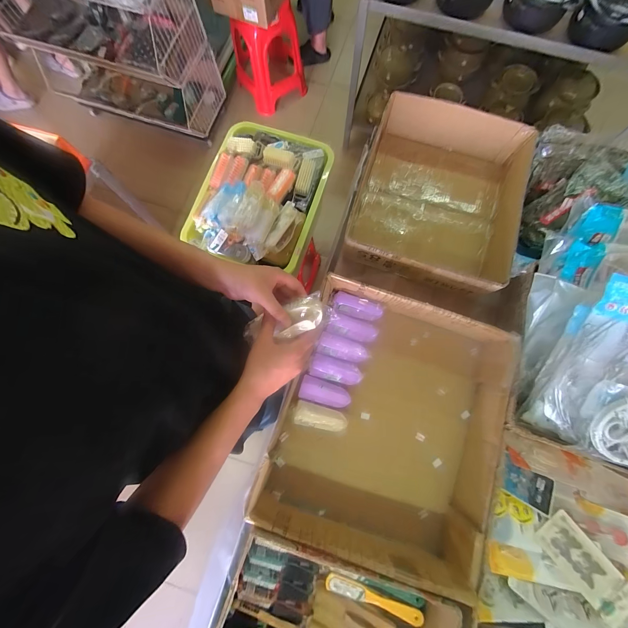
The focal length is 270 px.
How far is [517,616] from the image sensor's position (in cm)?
57.5

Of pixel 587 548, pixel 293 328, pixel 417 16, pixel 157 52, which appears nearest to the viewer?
pixel 293 328

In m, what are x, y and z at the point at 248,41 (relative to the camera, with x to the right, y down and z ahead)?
(-0.346, -1.438, 1.437)

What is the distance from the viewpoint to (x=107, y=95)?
163.8cm

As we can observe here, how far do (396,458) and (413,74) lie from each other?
1.828 m

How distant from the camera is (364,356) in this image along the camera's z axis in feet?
2.300

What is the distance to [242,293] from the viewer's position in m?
0.435

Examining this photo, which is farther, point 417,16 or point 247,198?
point 417,16

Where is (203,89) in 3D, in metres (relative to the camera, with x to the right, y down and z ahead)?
(-0.620, -1.263, 1.531)

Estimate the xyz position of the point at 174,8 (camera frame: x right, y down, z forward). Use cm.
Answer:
(-64.2, -141.1, 125.7)

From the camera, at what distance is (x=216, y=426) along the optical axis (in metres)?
0.385

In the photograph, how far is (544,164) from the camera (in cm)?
77.0

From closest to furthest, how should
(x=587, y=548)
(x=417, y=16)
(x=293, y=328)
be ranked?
(x=293, y=328) → (x=587, y=548) → (x=417, y=16)

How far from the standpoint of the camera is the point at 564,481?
2.055ft

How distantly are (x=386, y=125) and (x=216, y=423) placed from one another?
0.946 m

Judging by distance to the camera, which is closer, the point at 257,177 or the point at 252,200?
the point at 252,200

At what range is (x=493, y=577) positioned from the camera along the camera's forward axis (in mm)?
616

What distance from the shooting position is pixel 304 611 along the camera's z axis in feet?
1.999

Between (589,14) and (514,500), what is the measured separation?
4.854 feet

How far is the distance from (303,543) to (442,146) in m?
1.106

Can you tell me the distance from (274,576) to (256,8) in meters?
1.989

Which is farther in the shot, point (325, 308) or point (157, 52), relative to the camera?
point (157, 52)

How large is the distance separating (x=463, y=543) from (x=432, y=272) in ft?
2.020
